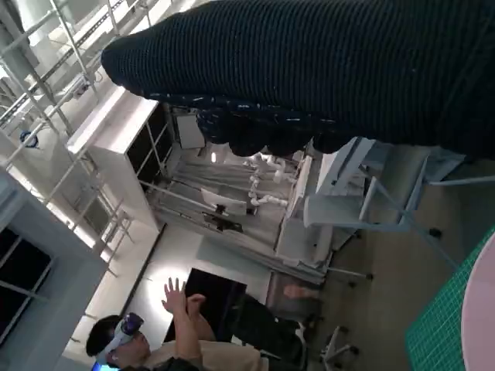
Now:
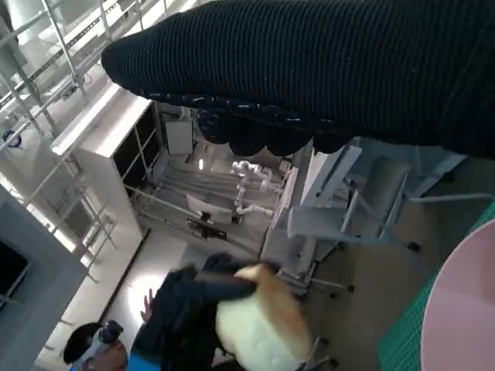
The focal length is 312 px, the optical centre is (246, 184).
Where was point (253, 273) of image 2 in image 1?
moved
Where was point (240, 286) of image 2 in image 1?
moved
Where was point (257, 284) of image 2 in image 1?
moved
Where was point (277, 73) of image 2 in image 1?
moved
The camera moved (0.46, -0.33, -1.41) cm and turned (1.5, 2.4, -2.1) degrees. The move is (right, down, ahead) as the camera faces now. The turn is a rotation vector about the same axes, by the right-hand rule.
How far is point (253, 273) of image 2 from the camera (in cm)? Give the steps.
Same point in image 1: it moved, so can't triangulate
Depth ≈ 21.5 cm
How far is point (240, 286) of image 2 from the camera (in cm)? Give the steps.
Same point in image 1: it moved, so can't triangulate
Depth ≈ 20.5 cm
